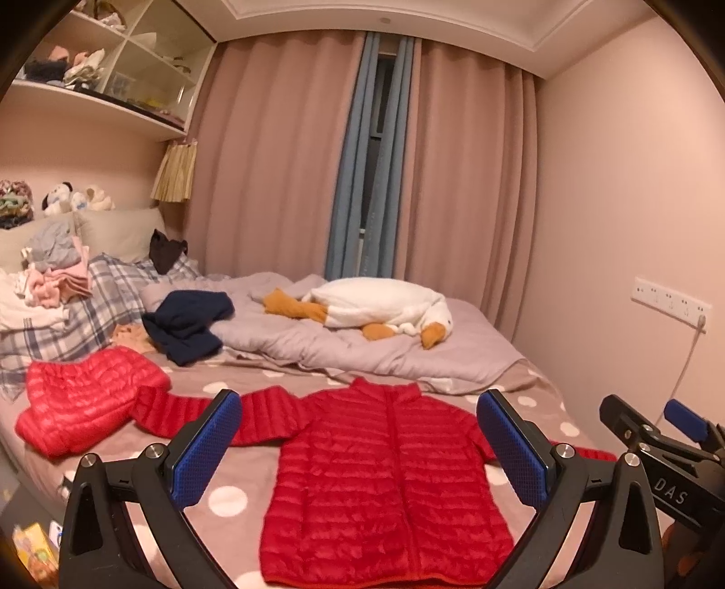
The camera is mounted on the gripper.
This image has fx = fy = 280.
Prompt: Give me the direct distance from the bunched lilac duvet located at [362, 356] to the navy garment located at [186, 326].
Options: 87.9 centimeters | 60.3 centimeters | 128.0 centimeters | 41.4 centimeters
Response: 60.3 centimeters

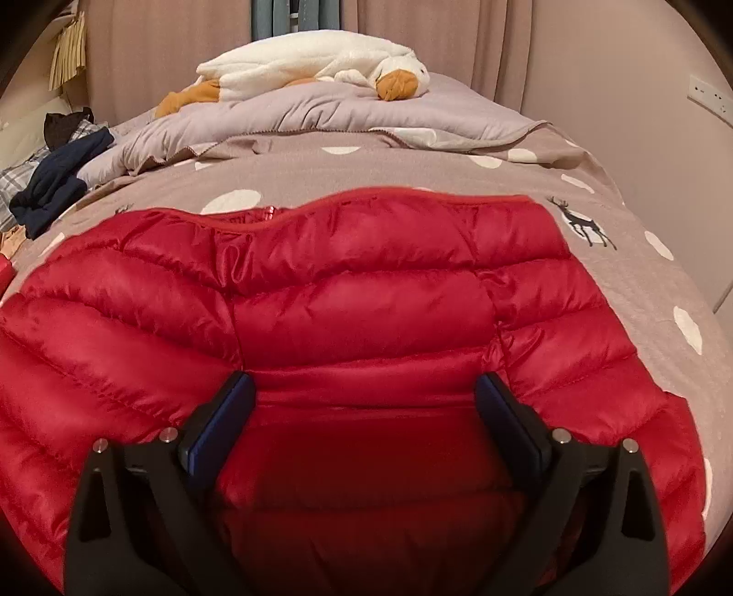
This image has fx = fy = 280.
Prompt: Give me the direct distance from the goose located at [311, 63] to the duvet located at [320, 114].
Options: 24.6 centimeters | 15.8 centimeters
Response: 24.6 centimeters

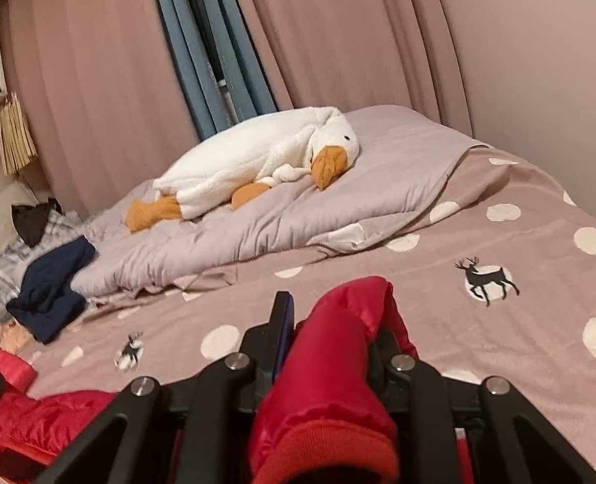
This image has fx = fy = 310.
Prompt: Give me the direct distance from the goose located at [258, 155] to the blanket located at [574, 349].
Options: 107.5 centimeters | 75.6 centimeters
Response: 75.6 centimeters

